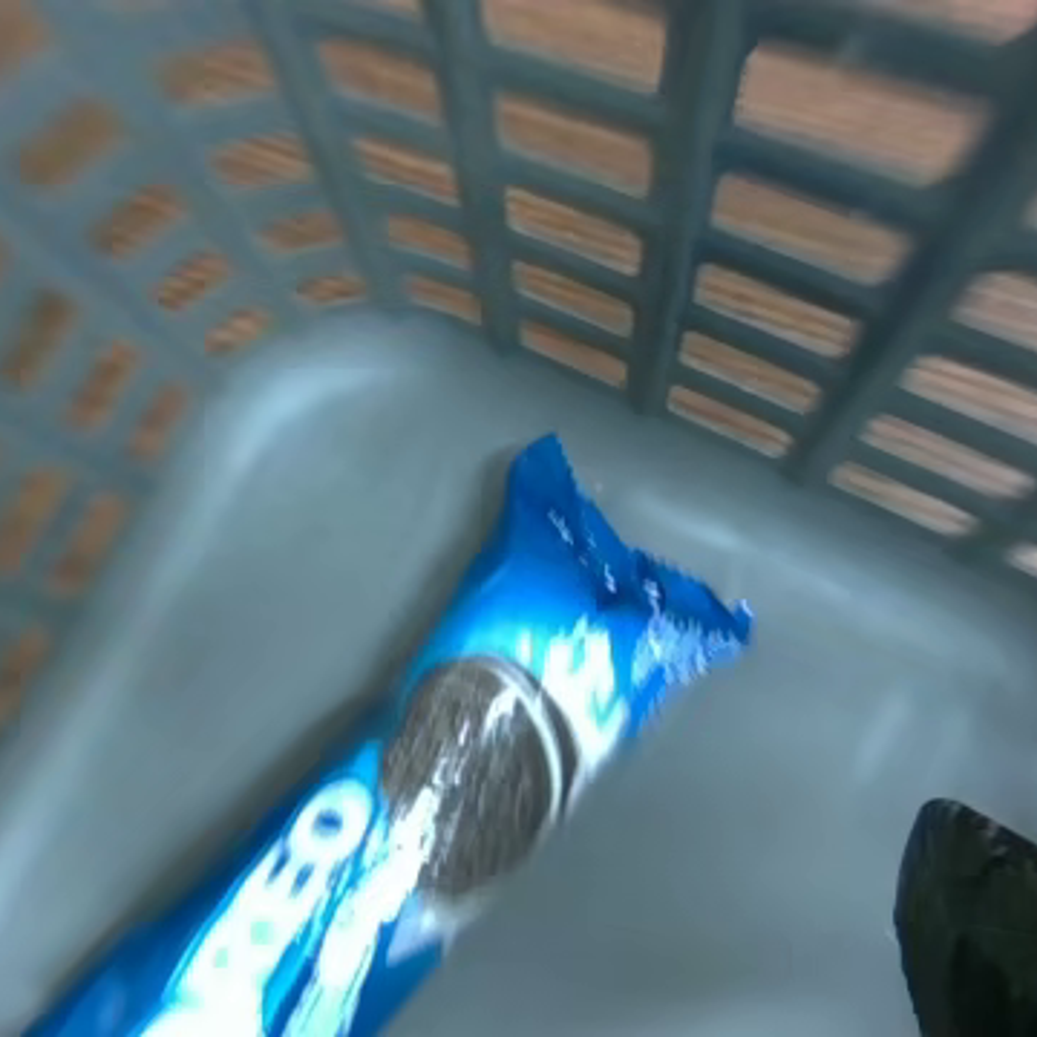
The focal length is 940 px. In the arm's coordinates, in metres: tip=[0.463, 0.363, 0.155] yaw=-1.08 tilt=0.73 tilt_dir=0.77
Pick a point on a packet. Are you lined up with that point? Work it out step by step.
Packet: at (289, 954)
Where the gripper would land if it went straight down: (506, 801)
Gap right in the picture ~ -0.044 m
Gap up in the picture ~ -0.032 m
Picture right, in the arm's axes = (cos(yaw), sin(yaw)) = (cos(-1.08), sin(-1.08)) = (0.471, -0.882)
Picture up, in the arm's axes = (-sin(yaw), cos(yaw)) = (0.882, 0.471)
Move = gap right * picture right + gap up * picture up = -0.044 * (0.471, -0.882) + (-0.032) * (0.882, 0.471) = (-0.049, 0.024) m
Goal = tip + move = (0.463, 0.363) + (-0.049, 0.024) = (0.414, 0.387) m
Distance to move = sqrt((-0.049)**2 + 0.024**2) = 0.055 m
Lined up (within 0.02 m)? 0.055 >= 0.02, so no
